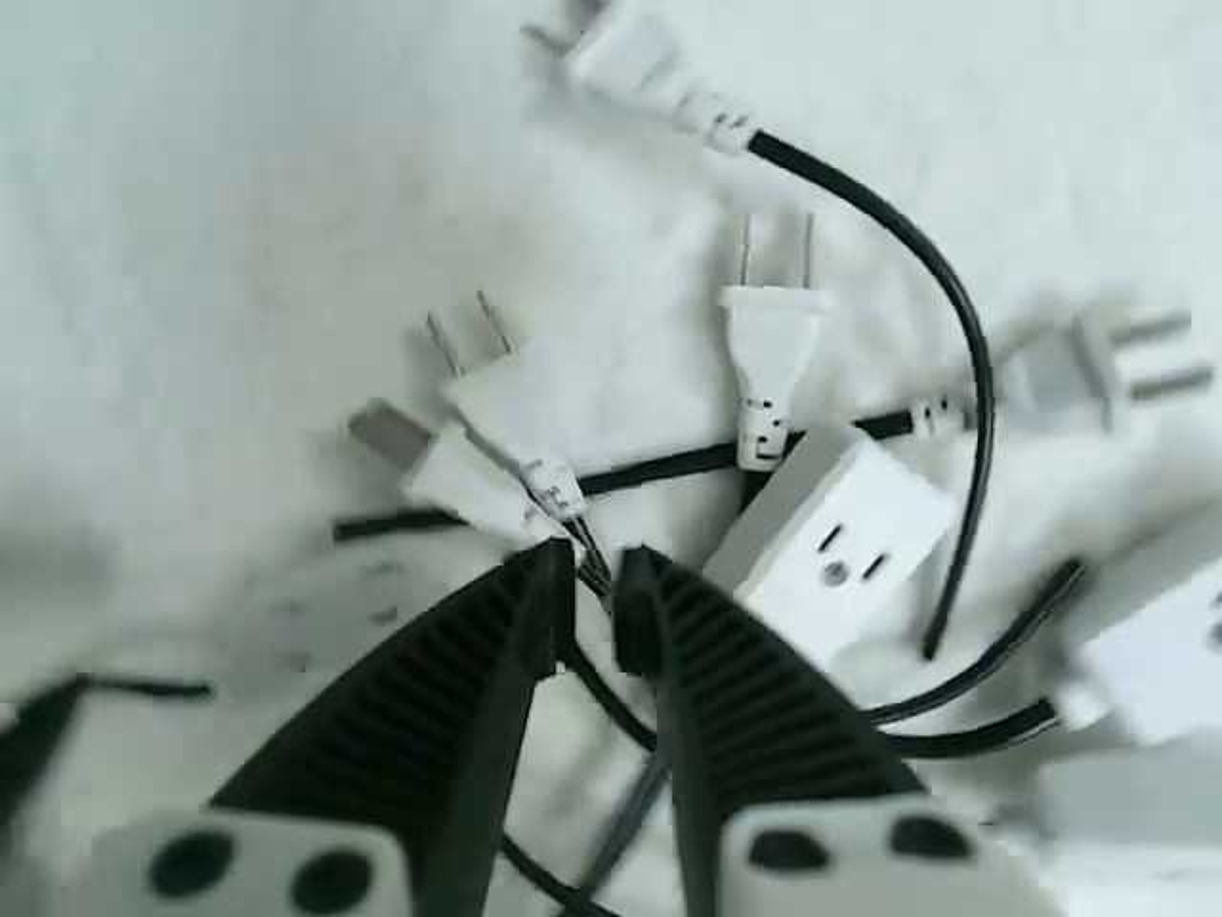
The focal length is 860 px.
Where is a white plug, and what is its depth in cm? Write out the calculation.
Location: (842, 524)
Edge pixels: (764, 489), (895, 591)
Span in the image = √((895 − 764)² + (591 − 489)²) = 166 px
True span ≈ 3.3 cm
Distance = focal length × true span ÷ span in the image = 860 × 3.3 ÷ 166 = 17.1 cm
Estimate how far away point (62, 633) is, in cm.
21.7
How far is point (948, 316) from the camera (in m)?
0.180
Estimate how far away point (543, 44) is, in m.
0.184
